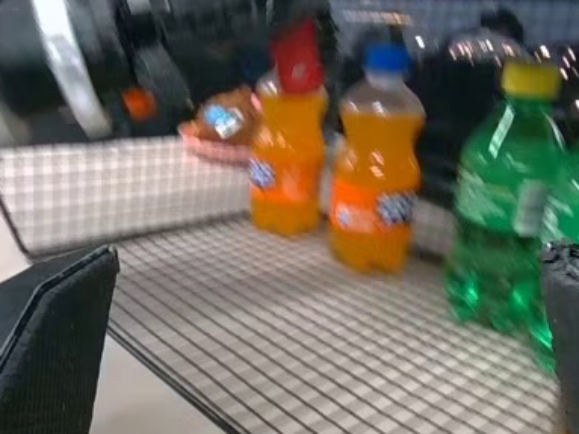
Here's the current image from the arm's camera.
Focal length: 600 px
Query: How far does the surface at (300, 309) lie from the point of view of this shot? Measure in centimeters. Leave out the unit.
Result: 37.3
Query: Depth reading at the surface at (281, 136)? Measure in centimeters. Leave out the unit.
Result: 46.8
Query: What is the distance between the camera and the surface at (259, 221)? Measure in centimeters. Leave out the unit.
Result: 49.8
